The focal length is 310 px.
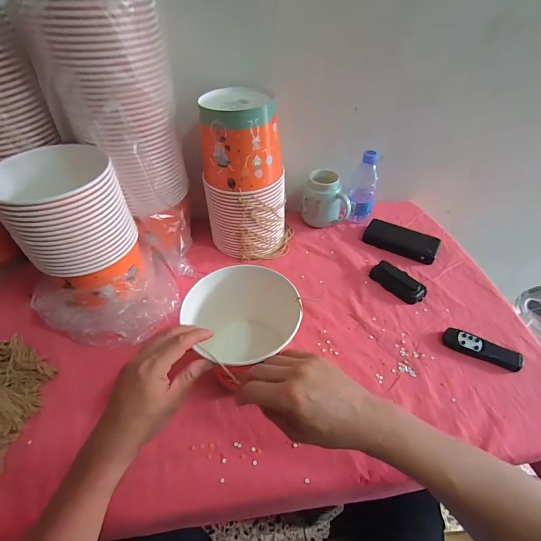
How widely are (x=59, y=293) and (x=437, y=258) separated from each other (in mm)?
740

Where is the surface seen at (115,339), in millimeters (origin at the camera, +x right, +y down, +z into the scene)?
(-269, 121, 523)

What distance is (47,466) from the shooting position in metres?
0.409

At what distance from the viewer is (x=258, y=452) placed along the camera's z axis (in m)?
0.411

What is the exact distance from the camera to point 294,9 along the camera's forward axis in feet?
3.056

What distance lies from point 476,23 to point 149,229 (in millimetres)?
775

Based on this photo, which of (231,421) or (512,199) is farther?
(512,199)

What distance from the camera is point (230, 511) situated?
1.227 ft

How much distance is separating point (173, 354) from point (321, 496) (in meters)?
0.266

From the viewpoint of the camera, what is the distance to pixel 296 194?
775mm

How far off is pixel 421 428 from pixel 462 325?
315mm

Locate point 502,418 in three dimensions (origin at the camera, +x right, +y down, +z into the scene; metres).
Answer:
(0.338, 0.216, 0.445)

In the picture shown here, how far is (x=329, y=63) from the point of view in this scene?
726 mm

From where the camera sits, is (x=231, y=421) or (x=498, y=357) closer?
(x=231, y=421)

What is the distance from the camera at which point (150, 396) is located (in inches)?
12.33

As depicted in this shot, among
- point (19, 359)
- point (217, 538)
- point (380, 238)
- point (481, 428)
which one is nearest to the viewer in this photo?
point (481, 428)

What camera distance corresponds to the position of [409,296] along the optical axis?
23.36 inches

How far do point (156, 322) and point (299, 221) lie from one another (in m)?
0.416

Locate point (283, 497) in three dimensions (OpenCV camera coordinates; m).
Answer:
(0.017, 0.291, 0.382)

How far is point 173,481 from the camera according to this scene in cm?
38.6

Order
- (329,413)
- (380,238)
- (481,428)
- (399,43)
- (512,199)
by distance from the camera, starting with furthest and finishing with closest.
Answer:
(512,199) > (399,43) > (380,238) > (481,428) > (329,413)

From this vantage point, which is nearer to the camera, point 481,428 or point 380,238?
point 481,428

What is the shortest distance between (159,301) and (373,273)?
16.66 inches
